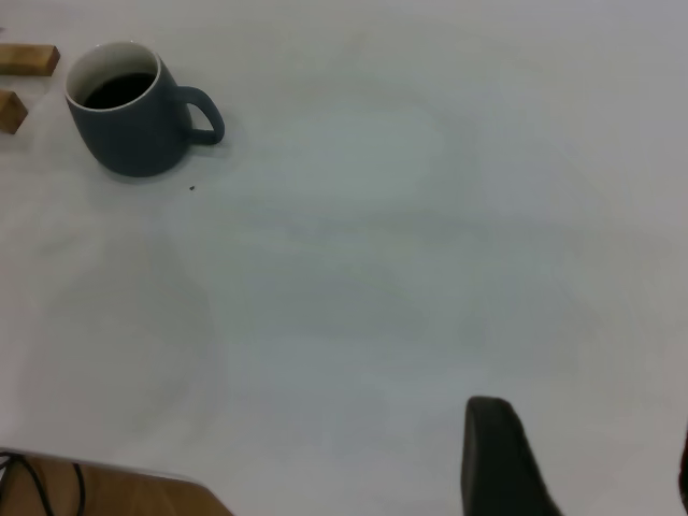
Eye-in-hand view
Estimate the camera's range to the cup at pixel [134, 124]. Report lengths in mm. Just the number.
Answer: 546
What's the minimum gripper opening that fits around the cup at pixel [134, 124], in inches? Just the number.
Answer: 3.6
